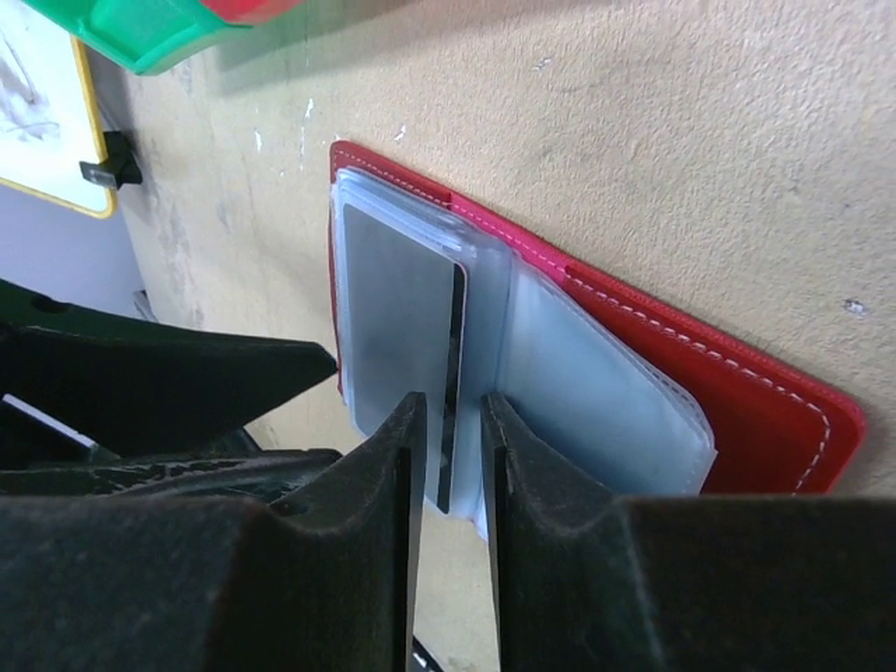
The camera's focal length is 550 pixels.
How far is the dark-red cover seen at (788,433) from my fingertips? Approximately 8.1 centimetres.
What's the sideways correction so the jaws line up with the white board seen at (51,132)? Left by 29.7 centimetres.
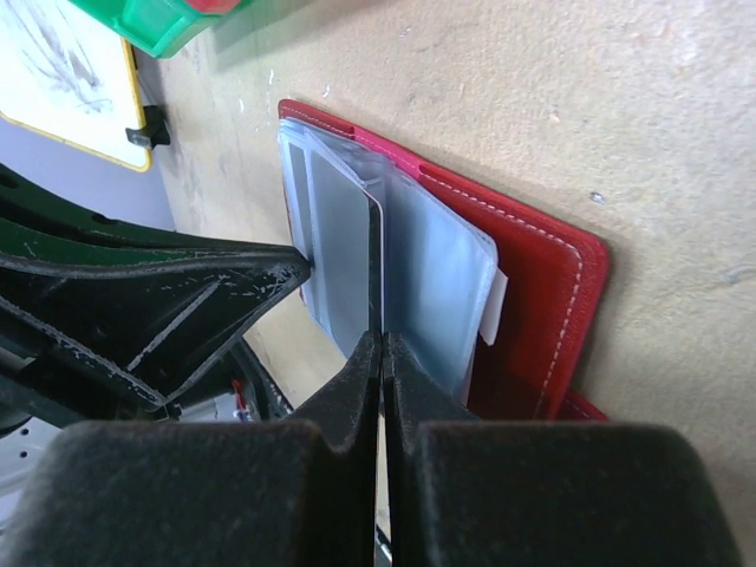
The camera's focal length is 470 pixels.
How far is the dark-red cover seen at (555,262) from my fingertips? Approximately 6.7 centimetres.
